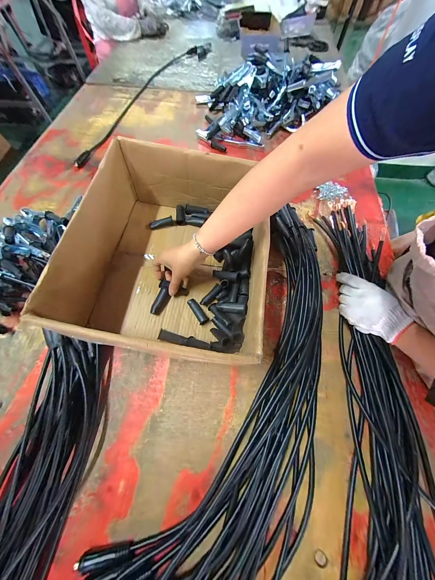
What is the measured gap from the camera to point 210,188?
1.535 ft

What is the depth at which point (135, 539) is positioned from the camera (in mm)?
308

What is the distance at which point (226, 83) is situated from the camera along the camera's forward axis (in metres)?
0.737

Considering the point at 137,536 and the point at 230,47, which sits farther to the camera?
the point at 230,47

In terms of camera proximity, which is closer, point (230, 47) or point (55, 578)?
point (55, 578)

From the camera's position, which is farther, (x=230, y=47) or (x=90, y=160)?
(x=230, y=47)

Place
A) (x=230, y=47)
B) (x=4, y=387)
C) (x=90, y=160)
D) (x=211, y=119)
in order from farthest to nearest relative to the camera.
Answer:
(x=230, y=47)
(x=211, y=119)
(x=90, y=160)
(x=4, y=387)

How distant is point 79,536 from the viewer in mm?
308

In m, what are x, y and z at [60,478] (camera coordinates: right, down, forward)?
(-0.268, 0.321, 0.322)

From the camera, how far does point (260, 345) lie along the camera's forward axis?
0.862 feet

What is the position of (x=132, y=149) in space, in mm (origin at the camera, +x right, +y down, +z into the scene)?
(-181, -301, 405)

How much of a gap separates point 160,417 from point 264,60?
4.123ft

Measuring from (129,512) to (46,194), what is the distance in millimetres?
874

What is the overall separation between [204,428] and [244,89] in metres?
1.079

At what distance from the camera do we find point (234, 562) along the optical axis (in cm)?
28.8

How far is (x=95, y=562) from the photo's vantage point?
0.943 ft

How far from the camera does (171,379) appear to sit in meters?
0.399

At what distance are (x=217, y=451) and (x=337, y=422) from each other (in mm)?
238

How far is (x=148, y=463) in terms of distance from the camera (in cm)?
34.8

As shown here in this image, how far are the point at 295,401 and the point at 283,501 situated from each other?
15.8cm

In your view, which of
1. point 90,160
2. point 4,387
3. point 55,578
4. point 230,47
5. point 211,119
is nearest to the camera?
point 55,578

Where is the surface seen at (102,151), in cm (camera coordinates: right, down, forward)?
(-42.3, -50.9, 69.5)

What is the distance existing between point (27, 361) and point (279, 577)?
60.1 cm
